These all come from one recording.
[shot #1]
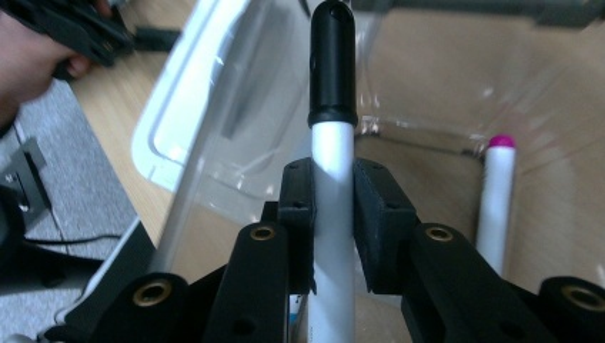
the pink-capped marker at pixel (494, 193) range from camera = 18.8 cm
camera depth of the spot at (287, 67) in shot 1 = 25.6 cm
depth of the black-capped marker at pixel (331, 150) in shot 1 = 9.9 cm
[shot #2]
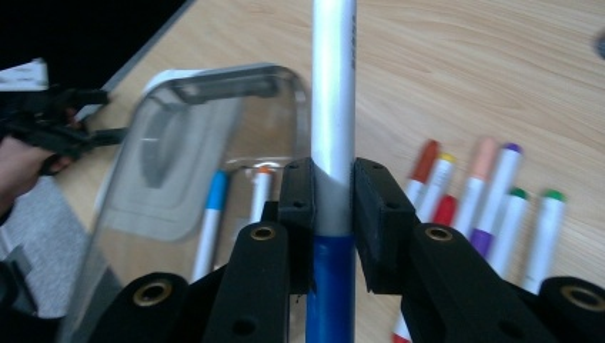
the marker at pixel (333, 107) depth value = 9.8 cm
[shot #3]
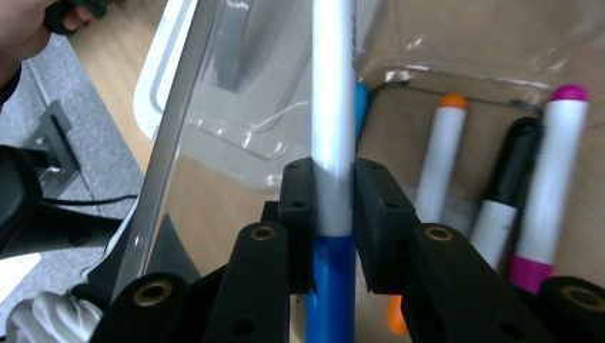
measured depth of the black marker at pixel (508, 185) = 15.7 cm
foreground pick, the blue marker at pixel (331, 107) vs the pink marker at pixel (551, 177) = the blue marker
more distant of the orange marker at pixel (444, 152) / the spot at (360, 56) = the spot at (360, 56)
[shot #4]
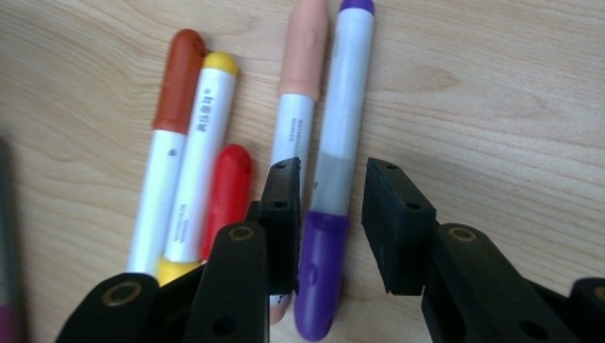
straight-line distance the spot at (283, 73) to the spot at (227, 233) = 7.7 cm
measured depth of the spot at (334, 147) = 11.9 cm
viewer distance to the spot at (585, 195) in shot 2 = 26.1 cm
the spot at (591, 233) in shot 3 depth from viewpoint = 16.0 cm
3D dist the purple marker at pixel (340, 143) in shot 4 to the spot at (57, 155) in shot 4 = 14.7 cm
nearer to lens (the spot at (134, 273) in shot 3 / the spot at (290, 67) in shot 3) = the spot at (134, 273) in shot 3
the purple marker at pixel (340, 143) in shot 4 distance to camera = 11.9 cm
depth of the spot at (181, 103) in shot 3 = 7.9 cm
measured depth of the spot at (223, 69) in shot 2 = 27.0 cm
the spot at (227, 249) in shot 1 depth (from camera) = 24.6 cm
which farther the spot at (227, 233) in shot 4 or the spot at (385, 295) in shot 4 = the spot at (385, 295) in shot 4
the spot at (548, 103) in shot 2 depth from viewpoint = 29.6 cm
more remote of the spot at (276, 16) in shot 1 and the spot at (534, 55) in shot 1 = the spot at (276, 16) in shot 1
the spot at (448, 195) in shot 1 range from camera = 21.1 cm
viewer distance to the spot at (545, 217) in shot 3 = 15.2 cm
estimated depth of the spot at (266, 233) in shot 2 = 7.4 cm
